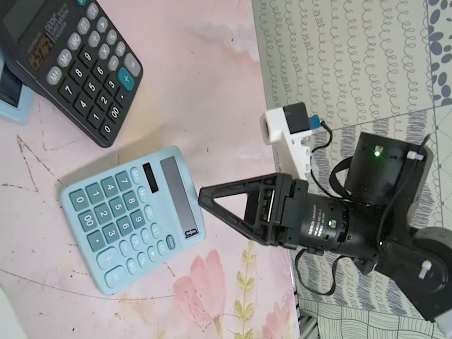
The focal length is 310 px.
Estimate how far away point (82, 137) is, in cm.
33.5
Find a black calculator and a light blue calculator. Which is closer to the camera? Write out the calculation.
Black calculator: at (70, 54), depth ~ 29.3 cm
Light blue calculator: at (131, 208), depth ~ 35.7 cm
Depths: 29.3 < 35.7
Closer to the camera: black calculator
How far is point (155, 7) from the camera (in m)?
0.412
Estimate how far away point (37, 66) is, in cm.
26.7
